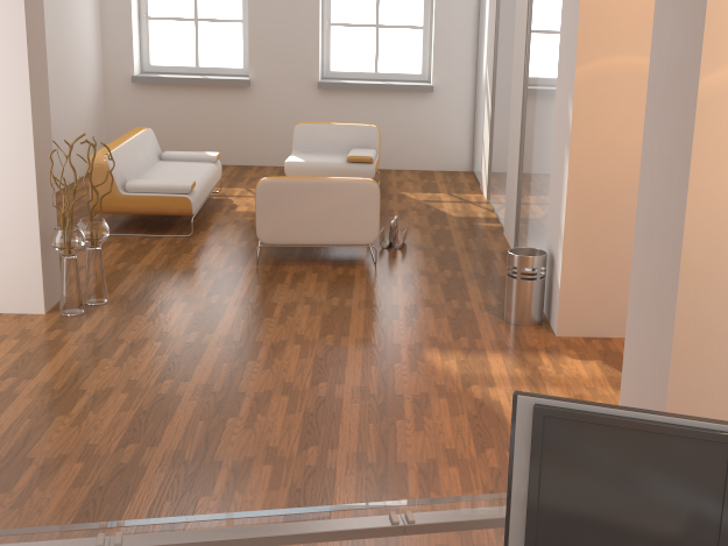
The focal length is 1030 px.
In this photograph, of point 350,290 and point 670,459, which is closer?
point 670,459

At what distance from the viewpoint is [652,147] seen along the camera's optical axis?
4127mm

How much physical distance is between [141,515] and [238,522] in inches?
67.2

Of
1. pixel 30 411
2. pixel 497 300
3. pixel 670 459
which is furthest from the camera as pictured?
pixel 497 300

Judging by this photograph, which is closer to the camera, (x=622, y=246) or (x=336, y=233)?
(x=622, y=246)

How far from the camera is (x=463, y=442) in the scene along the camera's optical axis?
4726 mm

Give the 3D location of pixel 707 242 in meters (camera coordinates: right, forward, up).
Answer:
(1.25, 3.69, 0.11)

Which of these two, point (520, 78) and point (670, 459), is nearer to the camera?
point (670, 459)

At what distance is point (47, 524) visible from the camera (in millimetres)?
3980

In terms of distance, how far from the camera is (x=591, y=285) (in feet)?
20.2

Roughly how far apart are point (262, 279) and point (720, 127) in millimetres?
4327

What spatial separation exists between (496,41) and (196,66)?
13.0ft

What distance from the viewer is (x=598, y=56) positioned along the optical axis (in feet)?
19.1

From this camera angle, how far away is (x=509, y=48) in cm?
903

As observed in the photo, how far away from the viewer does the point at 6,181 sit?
6320mm

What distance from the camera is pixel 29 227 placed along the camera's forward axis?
6.39 m

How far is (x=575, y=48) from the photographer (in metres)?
5.83

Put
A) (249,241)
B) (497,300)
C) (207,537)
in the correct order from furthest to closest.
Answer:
(249,241)
(497,300)
(207,537)

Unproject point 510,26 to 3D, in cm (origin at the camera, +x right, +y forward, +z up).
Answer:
(128, 898, 216)

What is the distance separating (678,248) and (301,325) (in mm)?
3097

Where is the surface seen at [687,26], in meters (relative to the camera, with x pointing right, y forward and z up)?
(1.17, 3.69, 0.90)

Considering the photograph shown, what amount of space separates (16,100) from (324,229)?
240 centimetres

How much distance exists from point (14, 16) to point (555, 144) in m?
3.29
